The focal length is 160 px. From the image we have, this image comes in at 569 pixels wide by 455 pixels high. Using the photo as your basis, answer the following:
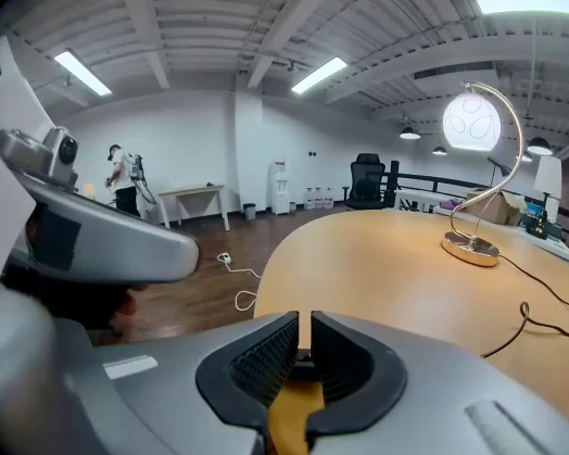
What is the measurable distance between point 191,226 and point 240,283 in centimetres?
219.4

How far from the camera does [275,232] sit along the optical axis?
8.352 ft

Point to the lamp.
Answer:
(471, 123)

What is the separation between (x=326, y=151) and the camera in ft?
12.793

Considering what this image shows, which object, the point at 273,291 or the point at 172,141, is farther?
the point at 172,141

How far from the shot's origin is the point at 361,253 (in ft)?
1.005

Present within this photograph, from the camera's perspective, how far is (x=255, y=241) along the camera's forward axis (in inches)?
88.55

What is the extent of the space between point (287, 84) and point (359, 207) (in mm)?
3262

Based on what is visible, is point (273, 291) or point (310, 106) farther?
point (310, 106)

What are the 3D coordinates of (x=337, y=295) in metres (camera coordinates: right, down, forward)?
(0.069, 0.091, 0.200)

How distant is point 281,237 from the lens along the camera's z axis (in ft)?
7.724

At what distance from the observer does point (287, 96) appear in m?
3.121

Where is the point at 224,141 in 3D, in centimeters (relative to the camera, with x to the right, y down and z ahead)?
(-123.6, -172.0, 306.0)

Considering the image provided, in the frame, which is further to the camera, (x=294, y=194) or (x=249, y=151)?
(x=294, y=194)

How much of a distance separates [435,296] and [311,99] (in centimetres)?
447.7

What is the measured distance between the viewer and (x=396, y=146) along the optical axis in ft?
15.514

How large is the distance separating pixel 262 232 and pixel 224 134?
86.16 inches

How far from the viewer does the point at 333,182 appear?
13.975 feet
